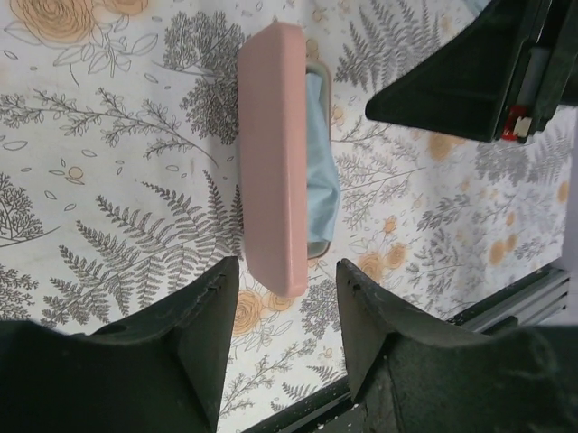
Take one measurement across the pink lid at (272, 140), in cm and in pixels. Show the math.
True size ≈ 15.7 cm
Opposite edges: (271, 25), (274, 292)
Apparent size = sqrt((274 - 271)^2 + (292 - 25)^2) = 267 px
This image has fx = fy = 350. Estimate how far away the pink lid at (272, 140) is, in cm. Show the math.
Distance = focal length * true size / apparent size = 350 * 15.7 / 267 = 20.6 cm
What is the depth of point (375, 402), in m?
0.082
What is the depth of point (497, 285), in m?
0.528
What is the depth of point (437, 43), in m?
0.371
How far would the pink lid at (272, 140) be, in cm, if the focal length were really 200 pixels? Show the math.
Distance = focal length * true size / apparent size = 200 * 15.7 / 267 = 11.8 cm
